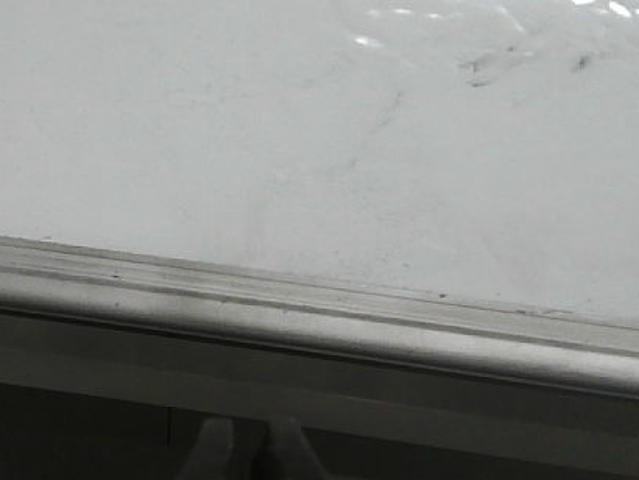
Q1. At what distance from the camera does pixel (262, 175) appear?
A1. Roughly 23.5 cm

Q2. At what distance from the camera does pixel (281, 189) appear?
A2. Roughly 23.5 cm

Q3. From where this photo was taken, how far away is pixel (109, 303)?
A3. Roughly 22.6 cm

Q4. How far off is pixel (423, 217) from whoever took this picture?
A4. Roughly 23.5 cm

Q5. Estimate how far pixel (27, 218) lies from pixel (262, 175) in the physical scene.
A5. Roughly 7.4 cm

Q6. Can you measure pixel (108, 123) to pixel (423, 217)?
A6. Roughly 10.1 cm

